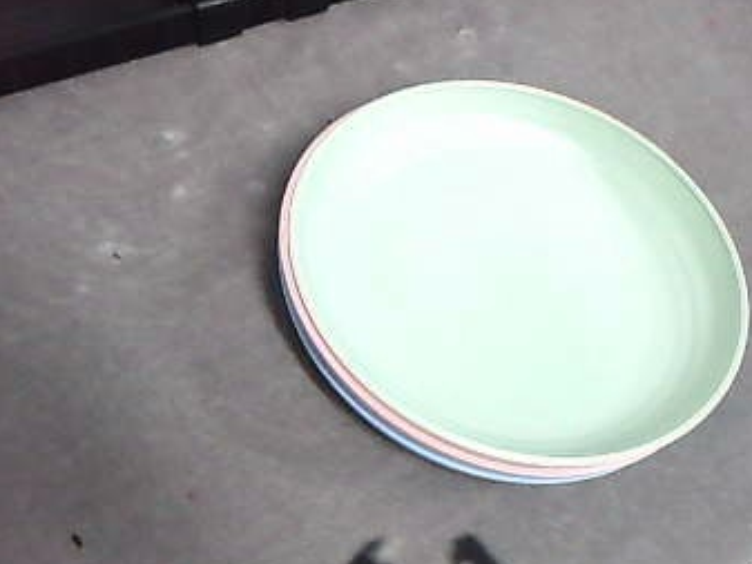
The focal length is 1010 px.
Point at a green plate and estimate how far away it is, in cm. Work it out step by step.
Pixel: (518, 273)
Endpoints: (299, 164), (730, 380)
Span in the image = √((730 - 299)² + (380 - 164)²) = 482 px
Real span ≈ 20.6 cm
Distance from the camera = focal length · real span / span in the image = 1010 · 20.6 / 482 = 43.2 cm
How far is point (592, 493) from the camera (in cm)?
43.2
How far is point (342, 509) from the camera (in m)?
0.399
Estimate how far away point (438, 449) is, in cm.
39.8
